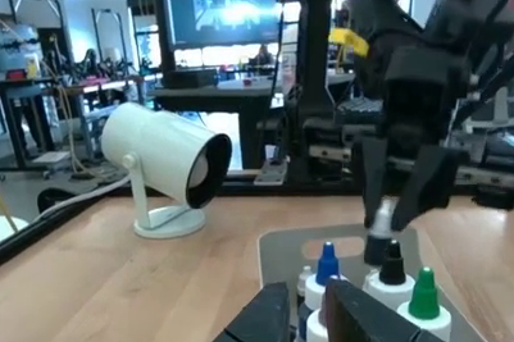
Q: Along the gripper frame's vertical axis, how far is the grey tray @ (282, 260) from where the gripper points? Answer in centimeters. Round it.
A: down by 11 centimeters
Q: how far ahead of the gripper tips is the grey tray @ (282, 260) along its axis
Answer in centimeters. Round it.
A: about 24 centimeters
